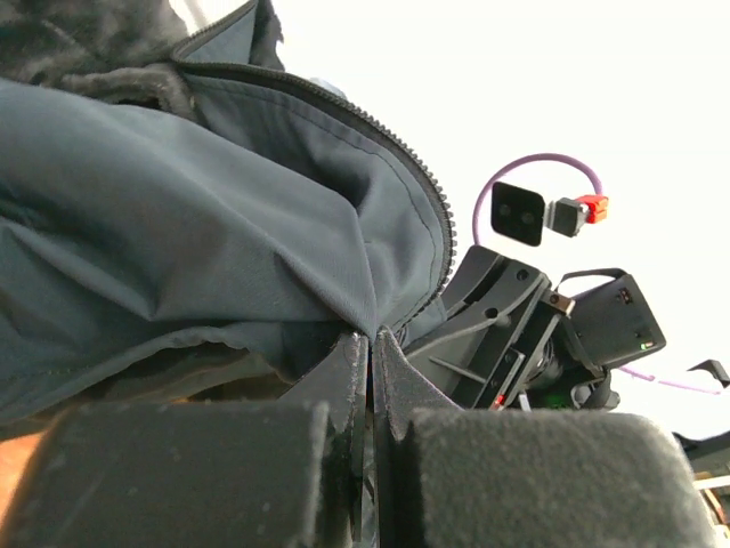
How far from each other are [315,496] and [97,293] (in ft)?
0.480

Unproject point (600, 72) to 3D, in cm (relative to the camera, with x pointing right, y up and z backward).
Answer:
(32.7, 29.4, -63.0)

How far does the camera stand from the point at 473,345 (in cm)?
28.0

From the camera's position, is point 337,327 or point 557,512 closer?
point 557,512

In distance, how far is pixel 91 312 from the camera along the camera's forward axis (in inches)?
5.94

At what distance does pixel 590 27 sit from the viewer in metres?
0.622

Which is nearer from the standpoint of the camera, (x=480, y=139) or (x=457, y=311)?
(x=457, y=311)

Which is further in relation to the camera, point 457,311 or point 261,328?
point 457,311

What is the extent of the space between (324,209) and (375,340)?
0.174 feet

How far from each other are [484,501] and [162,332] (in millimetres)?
144

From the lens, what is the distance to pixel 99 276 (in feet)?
0.471

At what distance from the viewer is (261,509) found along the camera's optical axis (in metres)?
0.030

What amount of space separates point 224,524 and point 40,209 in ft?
0.495

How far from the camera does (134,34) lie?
9.99 inches

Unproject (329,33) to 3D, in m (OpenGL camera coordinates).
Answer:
(-0.073, 0.415, -0.752)

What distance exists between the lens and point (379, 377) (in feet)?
0.319

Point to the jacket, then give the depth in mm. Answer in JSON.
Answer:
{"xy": [171, 230], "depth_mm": 137}

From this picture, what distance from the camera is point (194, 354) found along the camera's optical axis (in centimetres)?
15.7
